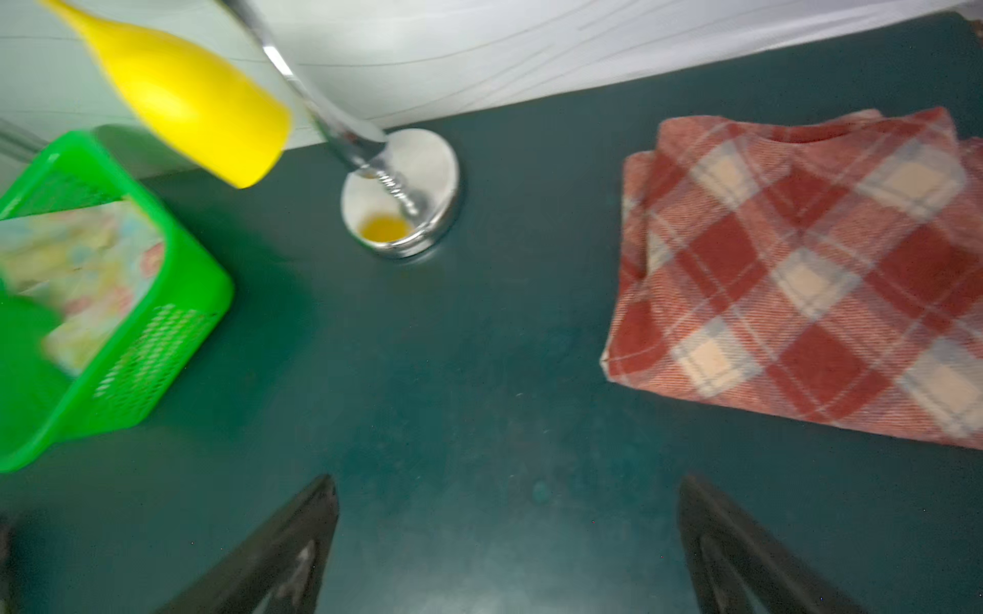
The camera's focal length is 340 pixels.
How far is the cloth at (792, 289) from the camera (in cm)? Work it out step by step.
Real span ≈ 22.1 cm
Edges: (792, 127), (792, 417)
Span in pixels = 417 - 127 = 290 px
Distance = focal length * real span / span in pixels = 340 * 22.1 / 290 = 25.9 cm
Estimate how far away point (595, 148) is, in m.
0.372
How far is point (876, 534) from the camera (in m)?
0.225
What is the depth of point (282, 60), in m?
0.255
